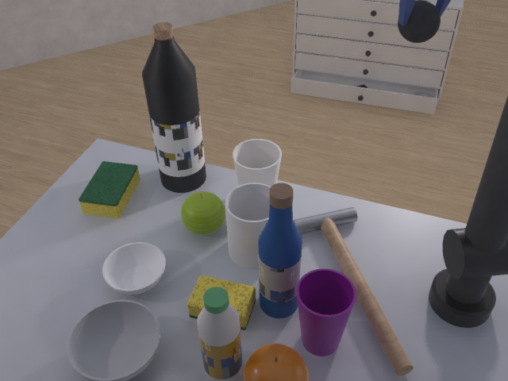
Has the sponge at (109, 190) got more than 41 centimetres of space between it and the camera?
yes
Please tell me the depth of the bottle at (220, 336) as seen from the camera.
65.5 centimetres
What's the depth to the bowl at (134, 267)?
88.0 centimetres
